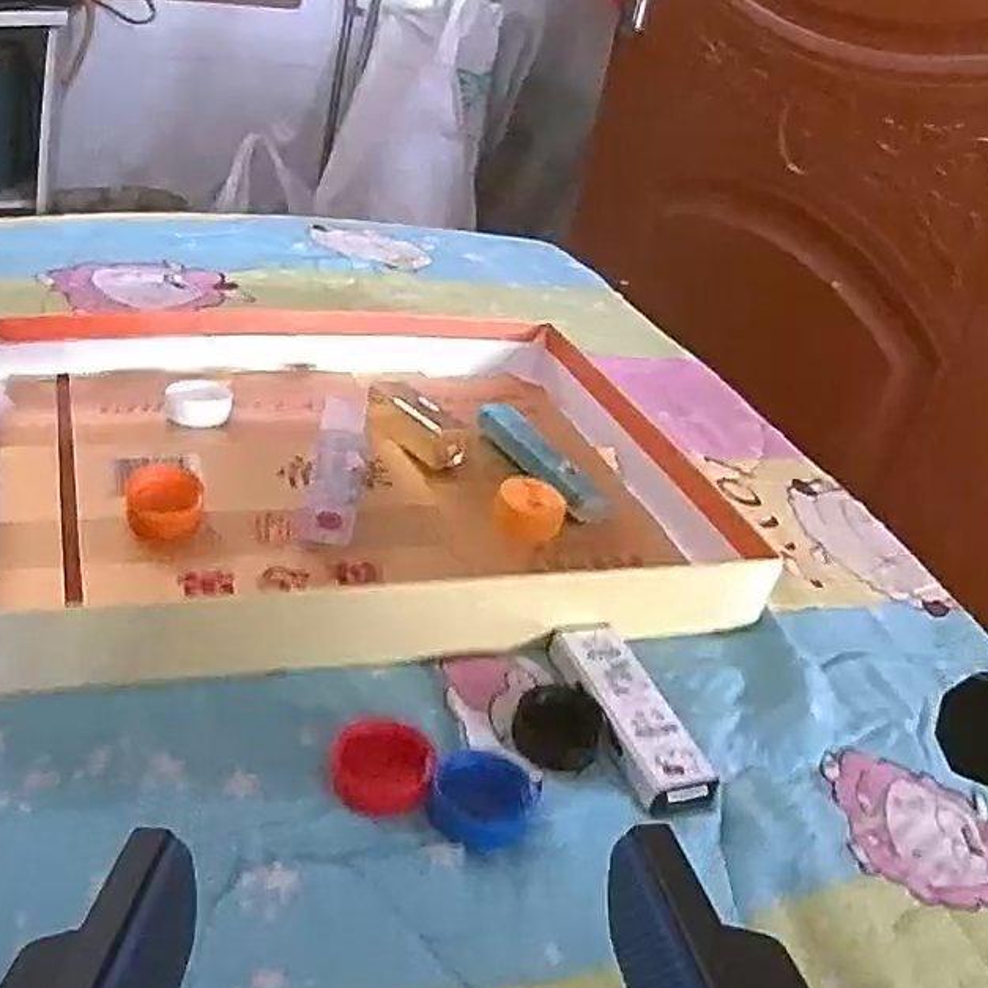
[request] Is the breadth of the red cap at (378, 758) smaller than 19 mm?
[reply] No.
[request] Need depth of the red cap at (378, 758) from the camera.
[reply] Roughly 0.278 m.
